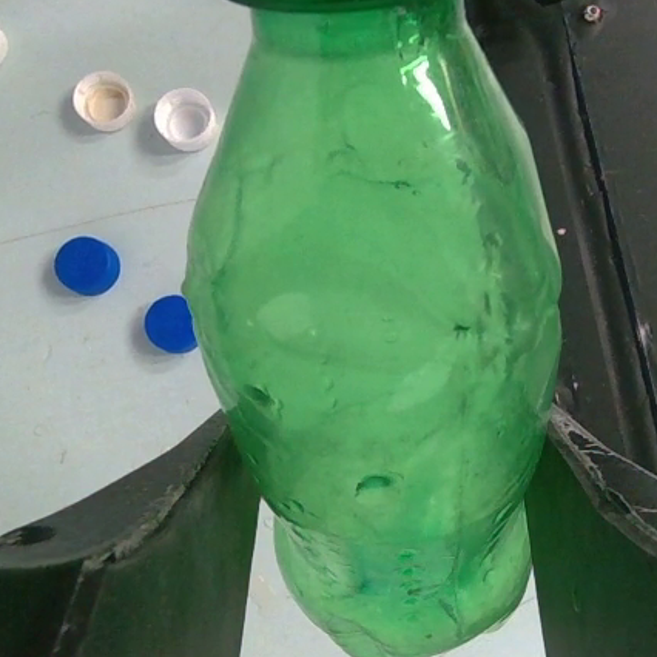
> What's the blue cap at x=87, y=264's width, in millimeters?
32 mm
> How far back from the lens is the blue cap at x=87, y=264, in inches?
13.6 in
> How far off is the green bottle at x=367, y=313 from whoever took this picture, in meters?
0.085 m
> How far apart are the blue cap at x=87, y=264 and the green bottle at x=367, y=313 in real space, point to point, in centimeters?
30.8 cm
